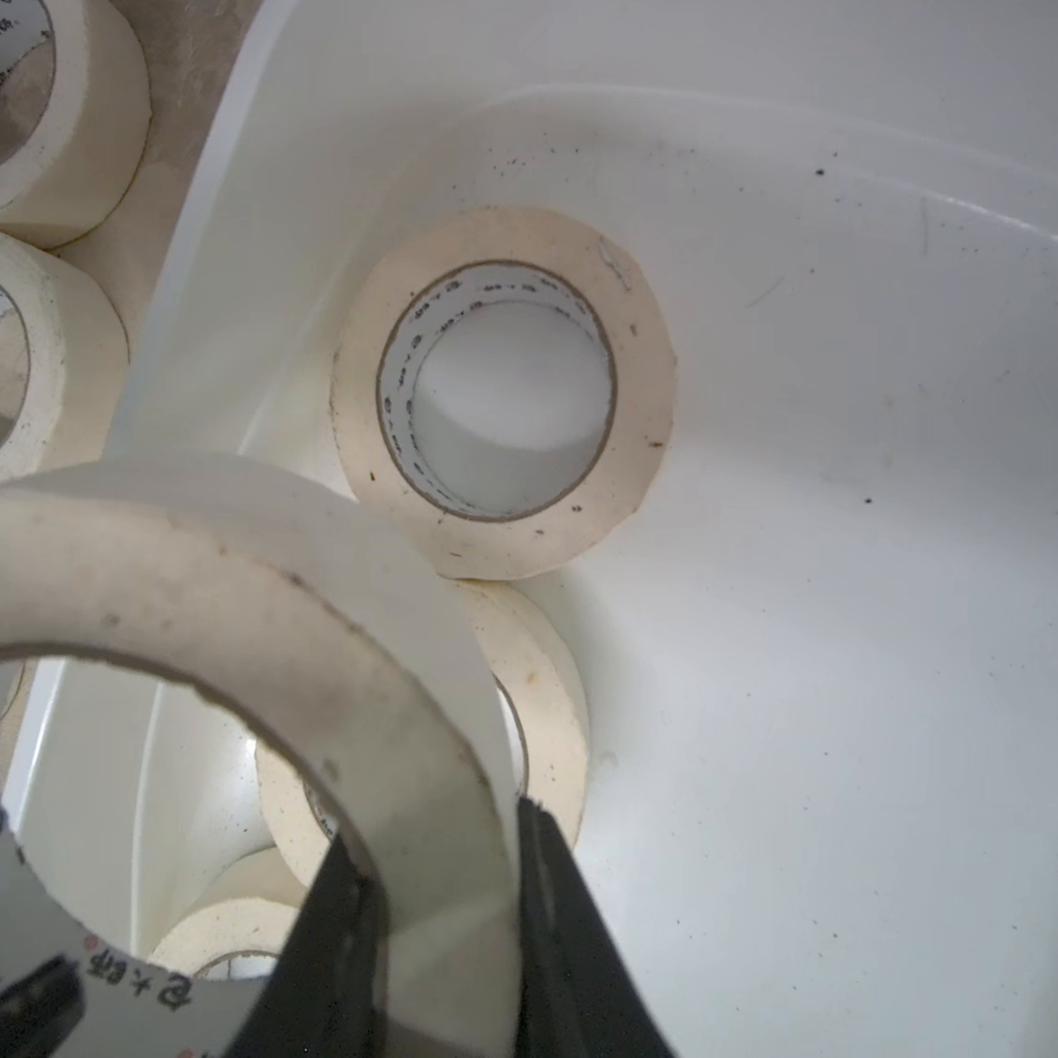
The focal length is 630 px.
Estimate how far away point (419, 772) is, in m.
0.071
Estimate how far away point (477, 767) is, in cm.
7.1
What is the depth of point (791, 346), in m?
0.224
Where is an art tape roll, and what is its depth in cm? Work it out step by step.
Pixel: (505, 259)
Edge pixels: (419, 237), (587, 549)
Size in the image = sqrt((587 - 419)^2 + (549 - 237)^2) = 354 px
Actual size ≈ 11.6 cm
Distance = focal length * actual size / size in the image = 630 * 11.6 / 354 = 20.6 cm
